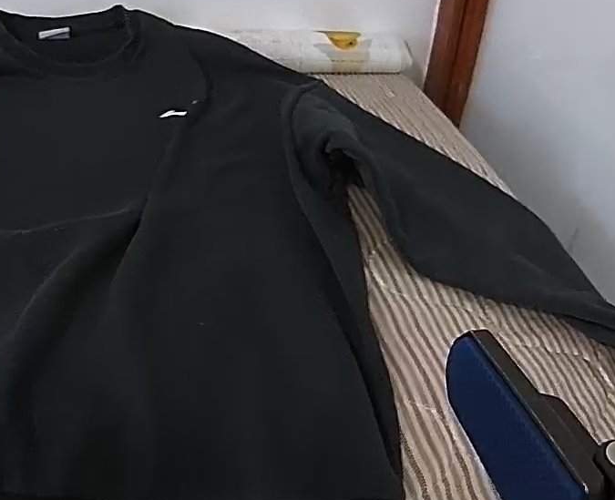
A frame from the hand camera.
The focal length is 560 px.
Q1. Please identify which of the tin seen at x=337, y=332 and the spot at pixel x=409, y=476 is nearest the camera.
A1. Not in this picture.

Q2. Need to know the nearer one: the spot at pixel x=49, y=63 or the spot at pixel x=530, y=349.
A2. The spot at pixel x=530, y=349.

Q3. Locate a striped table and estimate the distance from the camera (metres).
A3. x=516, y=315, 0.401 m

